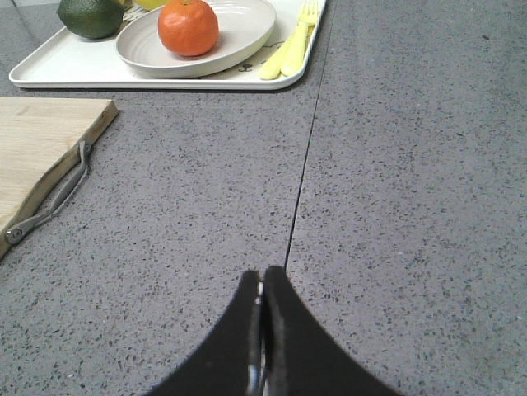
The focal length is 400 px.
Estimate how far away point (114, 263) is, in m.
0.298
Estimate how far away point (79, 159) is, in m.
0.388
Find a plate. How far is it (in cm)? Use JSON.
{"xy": [245, 21], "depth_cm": 56.2}
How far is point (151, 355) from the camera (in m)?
0.245
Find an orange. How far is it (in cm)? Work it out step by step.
Position in the image: (187, 22)
Opposite edges: (158, 28), (218, 28)
Span in the image = 218 - 158 = 60 px
Actual span ≈ 6.9 cm
Depth = focal length · actual span / span in the image = 400 · 6.9 / 60 = 46.0 cm
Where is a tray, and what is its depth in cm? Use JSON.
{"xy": [68, 61], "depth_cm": 54.7}
